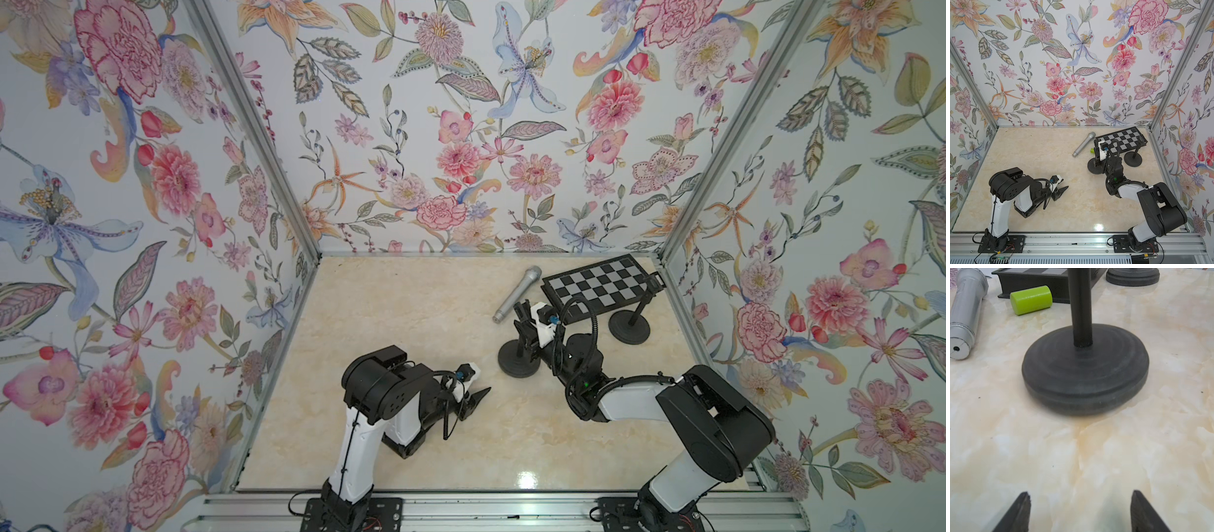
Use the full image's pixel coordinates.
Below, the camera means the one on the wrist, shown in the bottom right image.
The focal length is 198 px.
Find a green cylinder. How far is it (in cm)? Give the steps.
Pixel: (1031, 300)
Endpoints: (1011, 305), (1052, 294)
Size in pixels = √((1052 − 1011)² + (305 − 294)²) = 42 px
True size ≈ 6.3 cm
Distance = focal length × true size ÷ size in pixels = 198 × 6.3 ÷ 42 = 29.7 cm
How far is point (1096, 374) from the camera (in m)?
0.15
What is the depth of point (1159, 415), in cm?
15.7
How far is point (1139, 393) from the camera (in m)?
0.18
